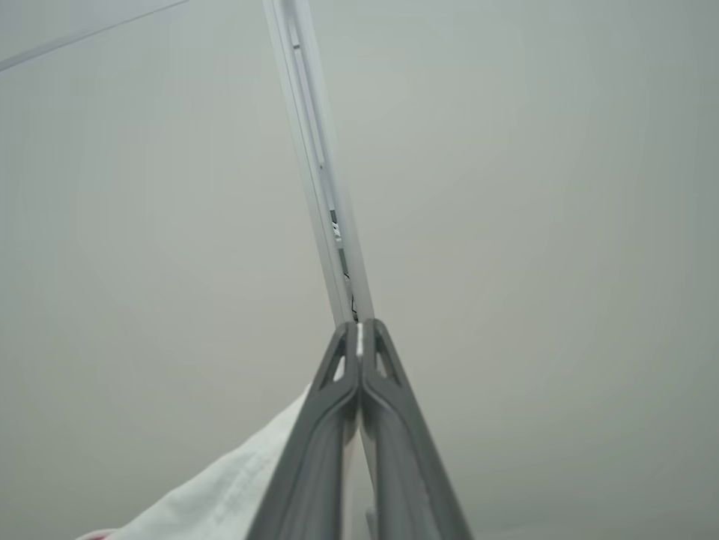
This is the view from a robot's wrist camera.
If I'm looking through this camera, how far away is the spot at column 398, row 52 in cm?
Roughly 66.5 centimetres from the viewpoint.
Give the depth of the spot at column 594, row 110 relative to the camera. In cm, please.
Looks like 62.3 centimetres.
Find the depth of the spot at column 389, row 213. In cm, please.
I'd estimate 68.0 centimetres.
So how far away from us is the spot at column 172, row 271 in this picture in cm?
Around 72.3 centimetres.
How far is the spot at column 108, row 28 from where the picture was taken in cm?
I'd estimate 71.3 centimetres.
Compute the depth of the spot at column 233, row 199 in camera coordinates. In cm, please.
Somewhere near 70.5 centimetres.
